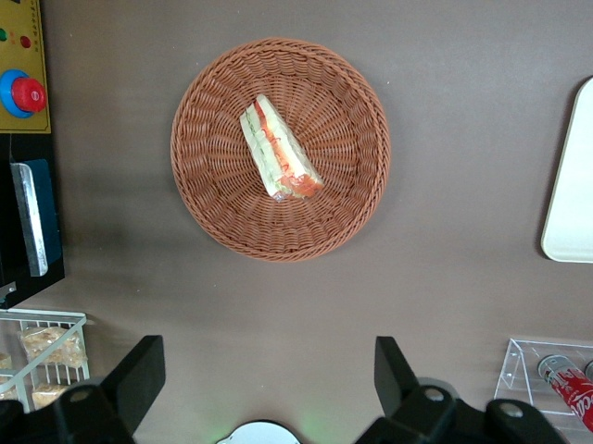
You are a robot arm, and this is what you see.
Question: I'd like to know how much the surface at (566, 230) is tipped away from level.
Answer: 1 deg

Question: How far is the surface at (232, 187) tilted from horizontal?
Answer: 2 deg

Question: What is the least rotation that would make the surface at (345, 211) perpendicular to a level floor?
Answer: 37 deg

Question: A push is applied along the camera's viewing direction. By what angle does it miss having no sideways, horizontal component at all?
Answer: 17 deg

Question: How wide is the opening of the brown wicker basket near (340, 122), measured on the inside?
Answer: 27.4 centimeters

